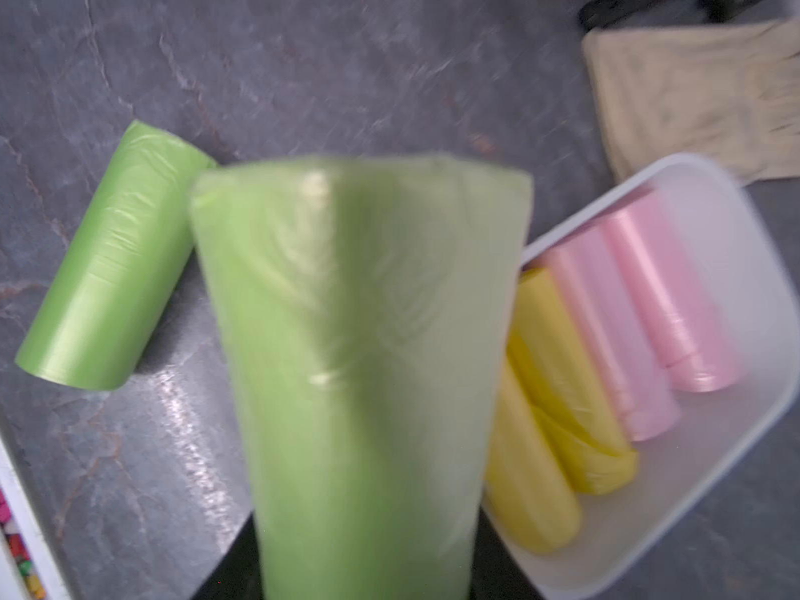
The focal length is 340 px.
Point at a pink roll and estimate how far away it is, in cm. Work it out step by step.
Location: (582, 265)
Edges: (565, 239), (664, 431)
Span in the image = sqrt((664 - 565)**2 + (431 - 239)**2) = 216 px
Real span ~ 12.8 cm
Distance = focal length * real span / span in the image = 340 * 12.8 / 216 = 20.1 cm
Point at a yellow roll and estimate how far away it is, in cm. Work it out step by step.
Location: (555, 369)
Edges: (530, 400), (595, 369)
Span in the image = sqrt((595 - 530)**2 + (400 - 369)**2) = 72 px
Real span ~ 4.1 cm
Distance = focal length * real span / span in the image = 340 * 4.1 / 72 = 19.4 cm
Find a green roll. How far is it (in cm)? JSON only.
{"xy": [105, 301], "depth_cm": 16.3}
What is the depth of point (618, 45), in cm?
27.0
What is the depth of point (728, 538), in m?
0.271
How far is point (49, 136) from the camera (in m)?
0.199
